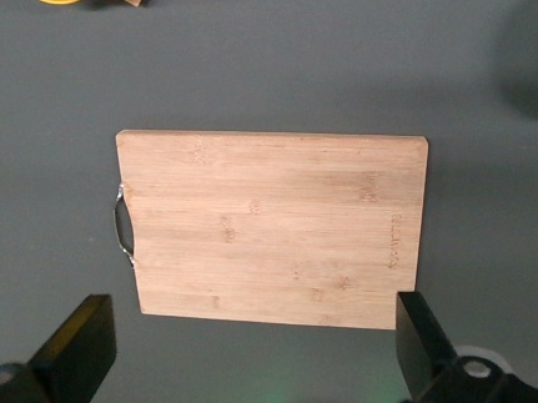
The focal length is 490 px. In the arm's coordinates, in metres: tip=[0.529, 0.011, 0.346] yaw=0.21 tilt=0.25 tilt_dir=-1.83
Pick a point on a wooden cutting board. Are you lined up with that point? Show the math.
Wooden cutting board: at (273, 225)
Where the gripper would land: (315, 96)
Error right in the image: about -0.047 m
Error up in the image: about -0.144 m
Image right, in the arm's axes = (cos(yaw), sin(yaw)) = (cos(0.21), sin(0.21)) = (0.978, 0.208)
Image up, in the arm's axes = (-sin(yaw), cos(yaw)) = (-0.208, 0.978)
Move = error right * image right + error up * image up = -0.047 * (0.978, 0.208) + (-0.144) * (-0.208, 0.978) = (-0.016, -0.151) m
New position = tip + move = (0.529, 0.011) + (-0.016, -0.151) = (0.513, -0.140) m
Length of the move = sqrt((-0.016)^2 + (-0.151)^2) = 0.152 m
Lined up (within 0.02 m)? 0.152 >= 0.02, so no
